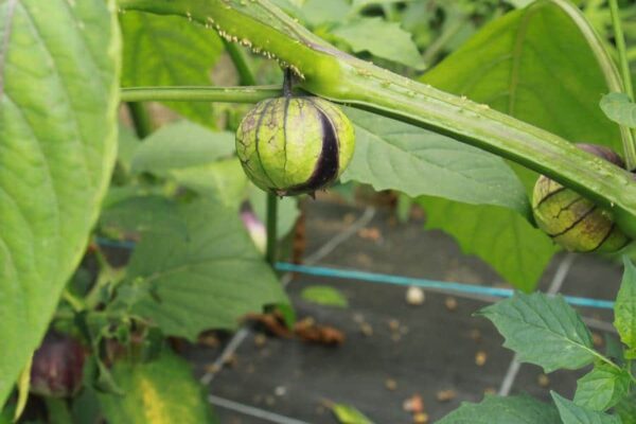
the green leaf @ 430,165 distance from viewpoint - 50.9 centimetres
